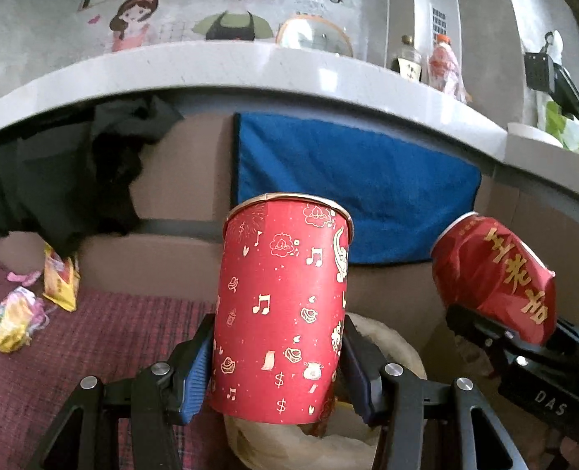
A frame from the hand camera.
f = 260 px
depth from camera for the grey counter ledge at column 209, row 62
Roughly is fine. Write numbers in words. Twenty centimetres.
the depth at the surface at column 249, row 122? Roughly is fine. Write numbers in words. Twenty-five centimetres.
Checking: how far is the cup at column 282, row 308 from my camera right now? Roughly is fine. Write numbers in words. Eight centimetres.
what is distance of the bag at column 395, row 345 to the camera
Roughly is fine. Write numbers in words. Thirty centimetres.
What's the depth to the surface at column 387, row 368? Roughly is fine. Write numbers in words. Seven centimetres.
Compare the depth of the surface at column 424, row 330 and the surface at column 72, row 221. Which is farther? The surface at column 424, row 330.
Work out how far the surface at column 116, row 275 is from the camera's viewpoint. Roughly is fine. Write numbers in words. Thirty centimetres.
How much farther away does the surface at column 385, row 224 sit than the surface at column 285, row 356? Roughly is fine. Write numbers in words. Twenty-three centimetres.
